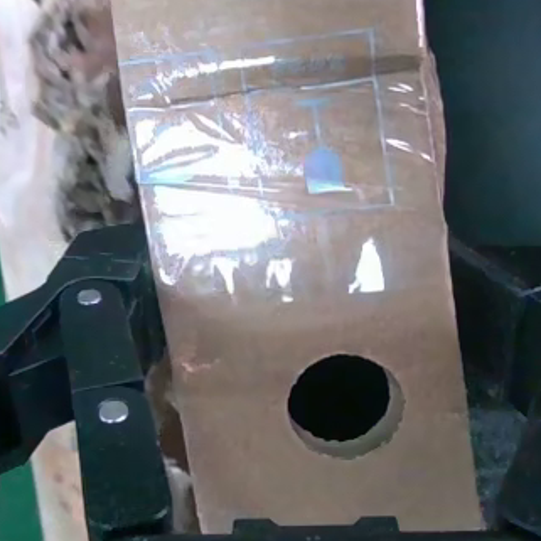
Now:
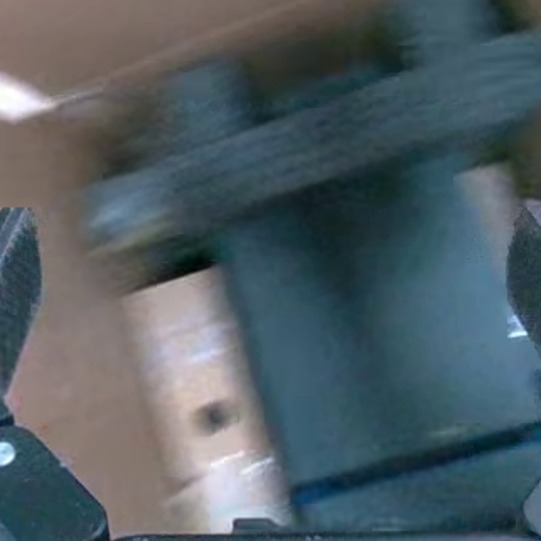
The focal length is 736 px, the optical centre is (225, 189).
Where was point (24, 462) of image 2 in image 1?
on the gripper
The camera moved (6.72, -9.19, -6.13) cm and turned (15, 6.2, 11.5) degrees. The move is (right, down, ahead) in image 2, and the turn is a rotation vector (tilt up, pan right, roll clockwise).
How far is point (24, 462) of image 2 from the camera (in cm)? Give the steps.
Same point in image 1: it moves with the camera, so can't triangulate
Estimated depth ~ 8.5 cm
